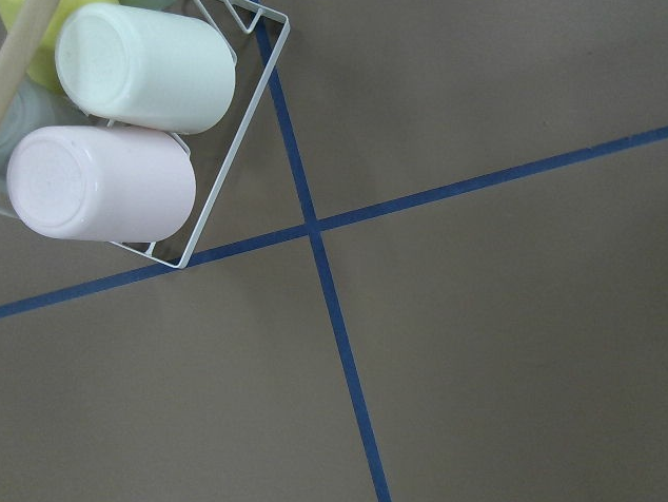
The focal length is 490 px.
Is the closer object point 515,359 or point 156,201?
point 156,201

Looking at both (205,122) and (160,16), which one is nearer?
(160,16)

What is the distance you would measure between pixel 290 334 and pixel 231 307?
0.174ft

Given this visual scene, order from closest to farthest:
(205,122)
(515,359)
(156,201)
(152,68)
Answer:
(152,68) → (156,201) → (205,122) → (515,359)

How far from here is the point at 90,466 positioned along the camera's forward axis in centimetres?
39.2

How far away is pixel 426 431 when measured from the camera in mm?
384

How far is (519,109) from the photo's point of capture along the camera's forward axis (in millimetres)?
402

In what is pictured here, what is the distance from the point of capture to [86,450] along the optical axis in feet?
1.289

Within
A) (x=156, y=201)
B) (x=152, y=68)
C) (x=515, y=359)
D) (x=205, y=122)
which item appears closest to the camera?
(x=152, y=68)

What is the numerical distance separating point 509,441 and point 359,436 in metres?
0.117

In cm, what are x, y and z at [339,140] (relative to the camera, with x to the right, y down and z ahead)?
(0.5, -9.1, 40.6)

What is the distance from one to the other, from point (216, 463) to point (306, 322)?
0.433 ft

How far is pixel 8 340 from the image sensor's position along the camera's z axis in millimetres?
402

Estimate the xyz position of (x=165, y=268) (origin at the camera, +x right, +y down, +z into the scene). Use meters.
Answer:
(-0.138, 0.014, 0.402)

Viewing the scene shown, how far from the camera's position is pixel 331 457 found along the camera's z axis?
0.386 meters

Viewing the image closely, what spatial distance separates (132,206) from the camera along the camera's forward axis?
26.8 cm

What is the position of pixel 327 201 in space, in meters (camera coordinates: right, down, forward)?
(-0.006, -0.040, 0.402)

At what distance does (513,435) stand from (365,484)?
4.81 inches

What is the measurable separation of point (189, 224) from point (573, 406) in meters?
0.339

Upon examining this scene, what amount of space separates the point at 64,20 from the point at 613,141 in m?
0.398

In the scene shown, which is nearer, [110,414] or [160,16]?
[160,16]

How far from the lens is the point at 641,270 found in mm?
388

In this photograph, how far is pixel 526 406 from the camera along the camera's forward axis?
1.257ft
